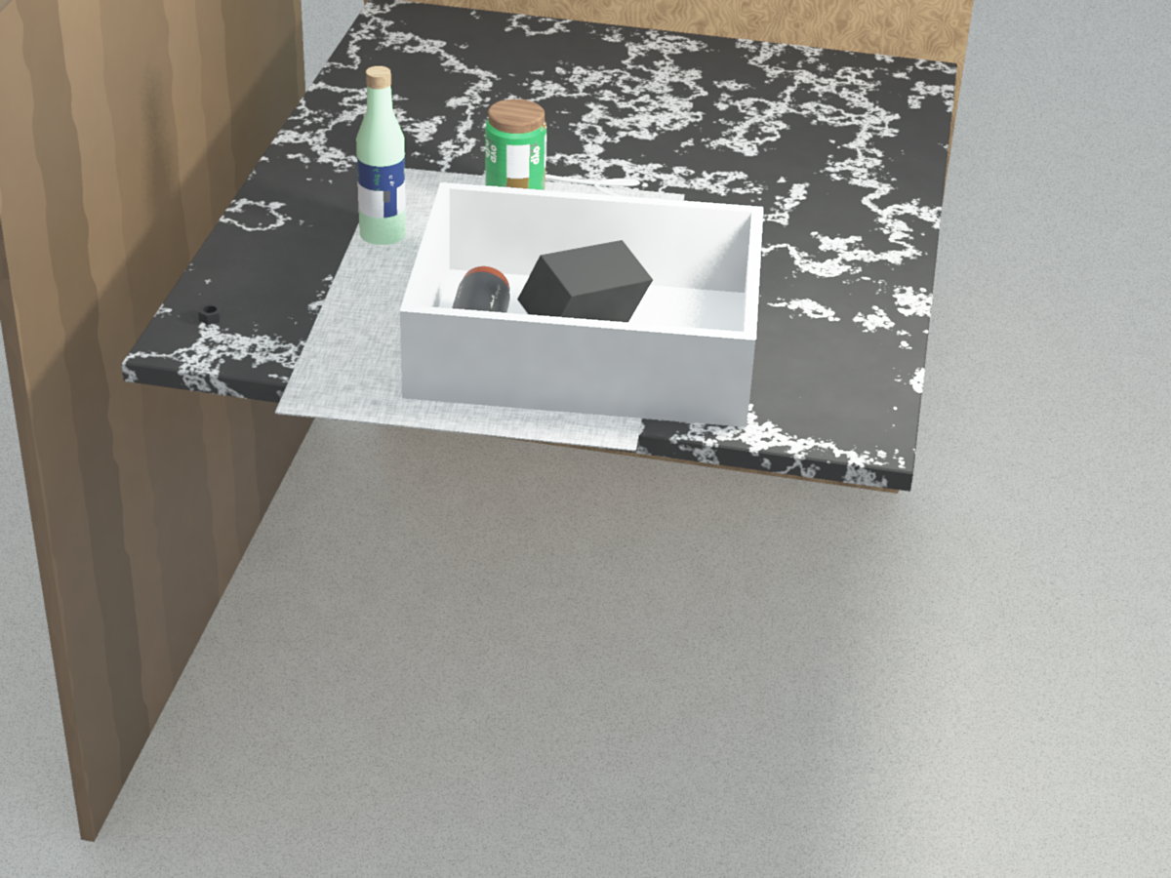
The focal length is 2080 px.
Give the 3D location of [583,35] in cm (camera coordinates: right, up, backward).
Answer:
(-0.4, 62.6, -322.6)

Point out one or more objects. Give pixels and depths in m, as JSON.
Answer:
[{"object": "bottle", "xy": [381, 165], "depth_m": 2.621}, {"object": "jar", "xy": [515, 145], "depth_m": 2.682}]

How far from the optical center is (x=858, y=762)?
312.8 centimetres

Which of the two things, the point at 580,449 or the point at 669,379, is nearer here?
the point at 669,379

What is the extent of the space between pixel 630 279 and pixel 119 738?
108.1 cm

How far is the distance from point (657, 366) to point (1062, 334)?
77.71 inches

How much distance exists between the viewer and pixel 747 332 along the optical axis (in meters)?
2.328

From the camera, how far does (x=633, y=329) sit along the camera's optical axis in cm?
232.5

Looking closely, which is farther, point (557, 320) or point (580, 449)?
point (580, 449)

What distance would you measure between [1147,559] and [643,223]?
1.399 metres

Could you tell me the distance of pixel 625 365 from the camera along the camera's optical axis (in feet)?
7.719

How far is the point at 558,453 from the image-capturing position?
3.740 metres

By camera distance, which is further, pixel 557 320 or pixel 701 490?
pixel 701 490

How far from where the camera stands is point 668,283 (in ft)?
8.596

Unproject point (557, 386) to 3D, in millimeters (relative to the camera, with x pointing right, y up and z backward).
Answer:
(-32, 60, -2379)

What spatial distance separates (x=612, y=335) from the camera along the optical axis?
7.647 ft

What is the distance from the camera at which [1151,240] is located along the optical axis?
443.4 cm

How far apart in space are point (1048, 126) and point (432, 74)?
7.195ft
